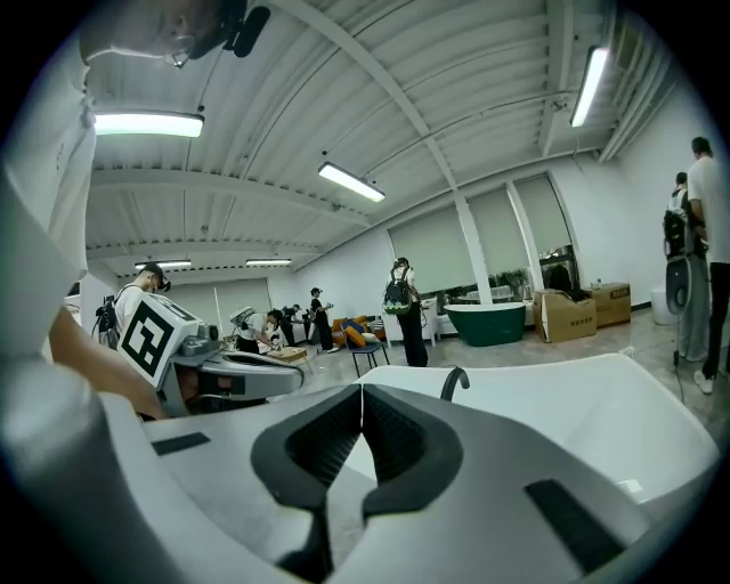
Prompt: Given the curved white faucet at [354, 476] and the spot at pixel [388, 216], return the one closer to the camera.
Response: No curved white faucet in view, so I can't say.

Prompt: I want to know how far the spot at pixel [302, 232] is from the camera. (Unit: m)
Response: 3.44 m.

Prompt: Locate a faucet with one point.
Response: [448, 388]

